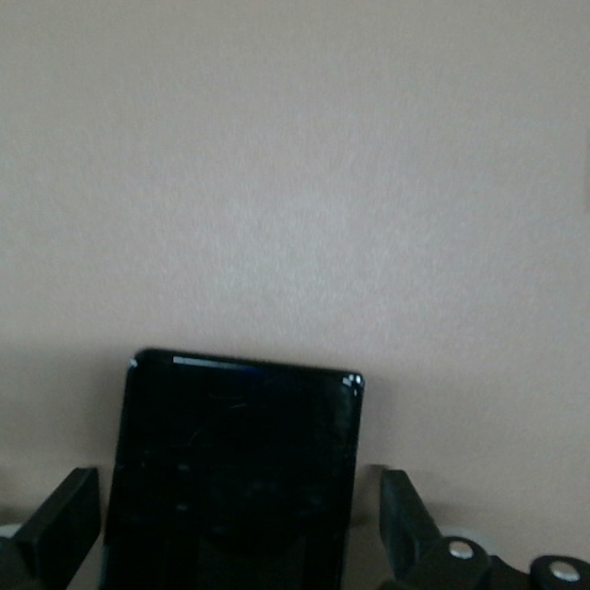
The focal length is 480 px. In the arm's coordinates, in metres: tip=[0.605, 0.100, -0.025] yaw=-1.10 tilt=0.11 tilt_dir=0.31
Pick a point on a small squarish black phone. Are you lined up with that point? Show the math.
Small squarish black phone: at (236, 467)
Where the gripper would land: (240, 480)
Gap right in the image: about 0.001 m
Gap up in the image: about 0.012 m
Image right, in the arm's axes = (cos(yaw), sin(yaw)) = (cos(-1.10), sin(-1.10)) = (0.454, -0.891)
Image up, in the arm's axes = (-sin(yaw), cos(yaw)) = (0.891, 0.454)
Move = gap right * image right + gap up * image up = 0.001 * (0.454, -0.891) + 0.012 * (0.891, 0.454) = (0.011, 0.005) m
Goal = tip + move = (0.605, 0.100) + (0.011, 0.005) = (0.616, 0.105) m
Distance to move = sqrt(0.011^2 + 0.005^2) = 0.012 m
Lined up (within 0.02 m)? 0.012 < 0.02, so yes
